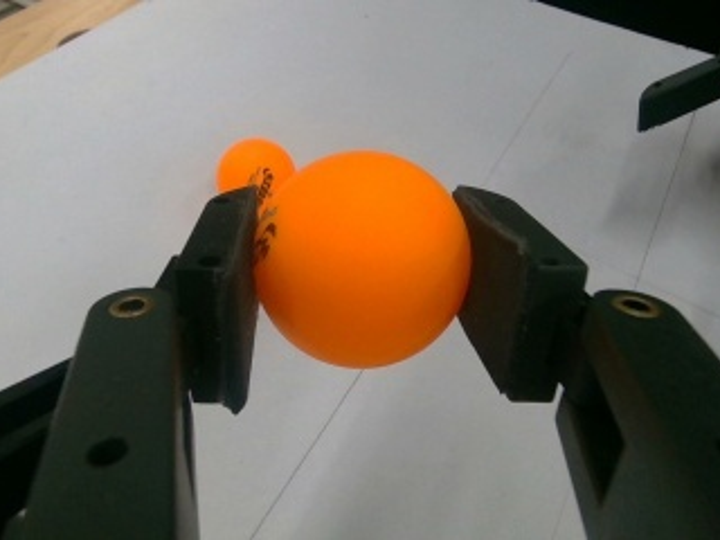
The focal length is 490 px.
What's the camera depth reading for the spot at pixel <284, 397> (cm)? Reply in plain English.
The distance from the camera to the spot at pixel <284, 397> is 20cm.
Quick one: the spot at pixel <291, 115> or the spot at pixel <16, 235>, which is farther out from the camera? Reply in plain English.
Of the spot at pixel <16, 235> and the spot at pixel <291, 115>, the more remote from the camera is the spot at pixel <291, 115>.
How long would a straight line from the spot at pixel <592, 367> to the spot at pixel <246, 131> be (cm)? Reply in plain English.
distance from the spot at pixel <592, 367> to the spot at pixel <246, 131> is roughly 26cm
